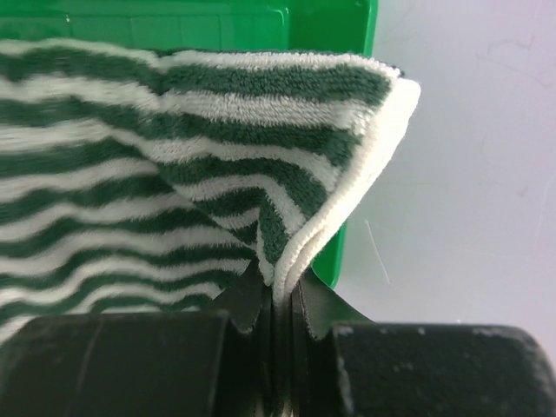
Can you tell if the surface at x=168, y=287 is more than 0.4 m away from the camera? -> no
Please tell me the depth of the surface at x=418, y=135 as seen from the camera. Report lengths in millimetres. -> 231 mm
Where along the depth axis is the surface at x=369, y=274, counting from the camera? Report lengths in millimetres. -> 308 mm
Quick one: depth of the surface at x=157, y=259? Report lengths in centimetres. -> 17.5 cm
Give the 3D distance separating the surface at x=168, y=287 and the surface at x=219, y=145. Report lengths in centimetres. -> 9.7 cm
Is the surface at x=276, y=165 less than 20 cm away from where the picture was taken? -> yes
